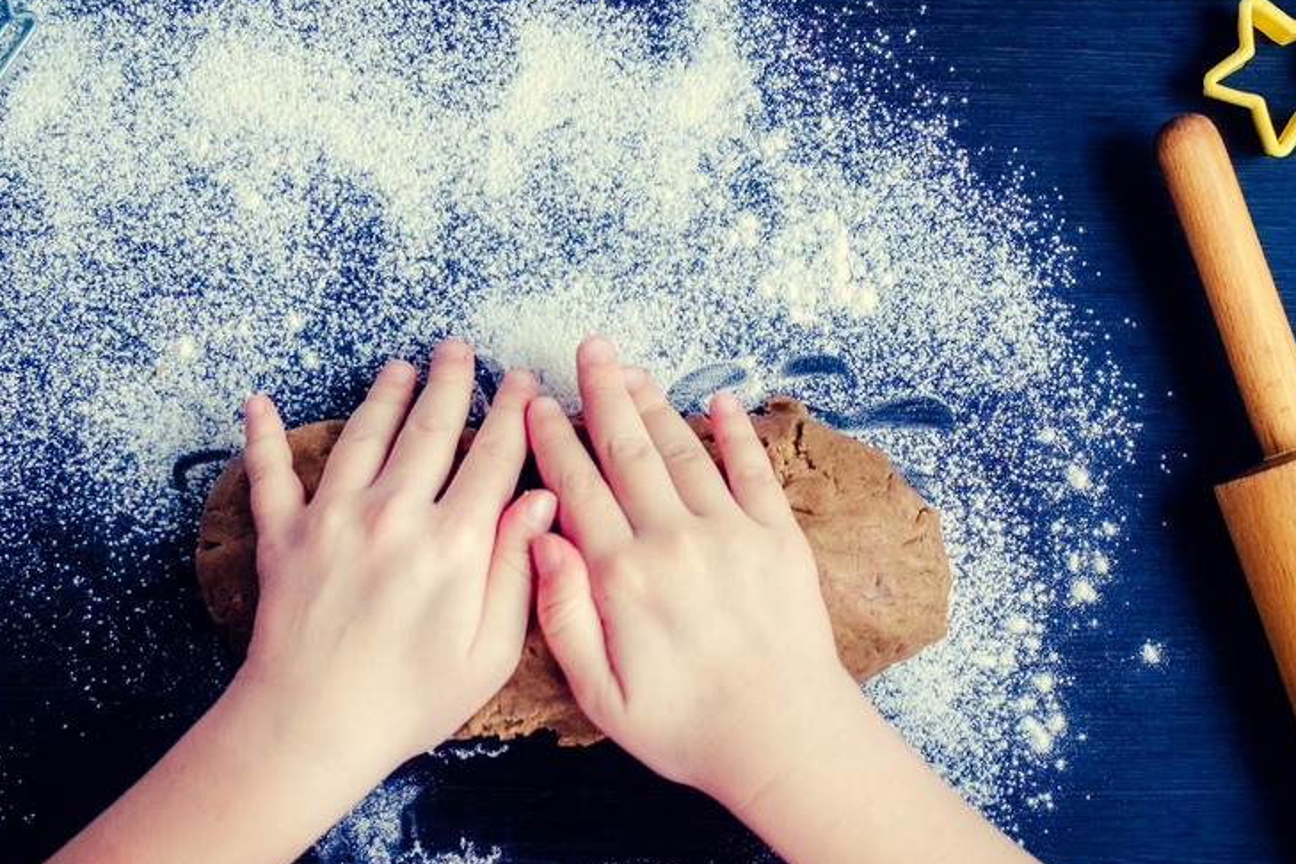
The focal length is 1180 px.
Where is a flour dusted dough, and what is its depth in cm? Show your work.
Pixel: (822, 500)
Endpoints: (198, 580), (939, 553)
Span in the image = sqrt((939 - 198)^2 + (580 - 553)^2) = 741 px
Actual span ≈ 20.3 cm
Distance from the camera = focal length * actual span / span in the image = 1180 * 20.3 / 741 = 32.3 cm
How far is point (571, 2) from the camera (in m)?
0.360
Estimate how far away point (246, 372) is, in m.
0.350
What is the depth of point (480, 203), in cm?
35.5
